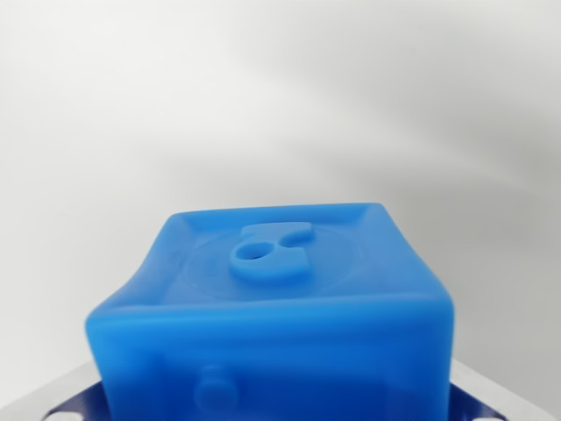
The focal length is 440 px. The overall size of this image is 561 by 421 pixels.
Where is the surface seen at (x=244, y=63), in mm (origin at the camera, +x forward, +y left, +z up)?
(224, 22, 75)

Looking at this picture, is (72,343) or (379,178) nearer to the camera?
(379,178)

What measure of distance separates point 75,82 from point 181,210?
0.084 meters

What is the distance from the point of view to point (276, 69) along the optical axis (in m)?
0.224

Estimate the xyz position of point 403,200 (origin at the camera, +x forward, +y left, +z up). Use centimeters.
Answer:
(24.4, -6.4, 0.6)

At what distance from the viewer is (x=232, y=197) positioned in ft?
0.798

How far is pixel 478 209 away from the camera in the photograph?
0.245 metres

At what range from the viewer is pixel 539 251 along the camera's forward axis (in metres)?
0.252

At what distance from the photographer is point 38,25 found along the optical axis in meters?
0.219

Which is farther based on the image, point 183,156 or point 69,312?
point 69,312

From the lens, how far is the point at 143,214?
0.247 metres

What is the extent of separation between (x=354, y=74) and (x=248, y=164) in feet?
0.235

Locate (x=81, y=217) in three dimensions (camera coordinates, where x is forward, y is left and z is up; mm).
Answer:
(247, 114, -3)

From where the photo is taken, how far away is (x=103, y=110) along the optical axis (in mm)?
230

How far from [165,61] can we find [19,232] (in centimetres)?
12.7

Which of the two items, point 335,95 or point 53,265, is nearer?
point 335,95

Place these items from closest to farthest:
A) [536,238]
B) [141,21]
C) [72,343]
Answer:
[141,21], [536,238], [72,343]

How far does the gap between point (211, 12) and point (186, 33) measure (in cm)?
1.6

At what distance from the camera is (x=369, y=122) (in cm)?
23.2

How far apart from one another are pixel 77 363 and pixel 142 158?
0.449 ft

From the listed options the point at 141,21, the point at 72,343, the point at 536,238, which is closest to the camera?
the point at 141,21

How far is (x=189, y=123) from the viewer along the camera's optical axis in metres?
0.232

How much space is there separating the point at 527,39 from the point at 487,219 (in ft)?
0.306
